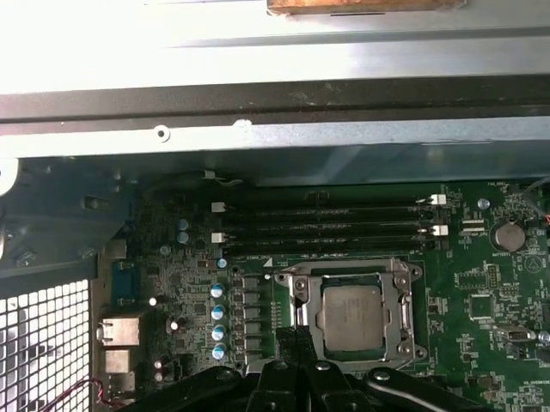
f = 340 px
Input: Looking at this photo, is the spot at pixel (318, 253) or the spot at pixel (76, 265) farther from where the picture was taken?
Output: My answer is the spot at pixel (318, 253).
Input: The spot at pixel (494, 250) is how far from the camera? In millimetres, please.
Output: Approximately 239 millimetres.
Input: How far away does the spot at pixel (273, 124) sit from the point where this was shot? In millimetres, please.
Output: 95 millimetres.
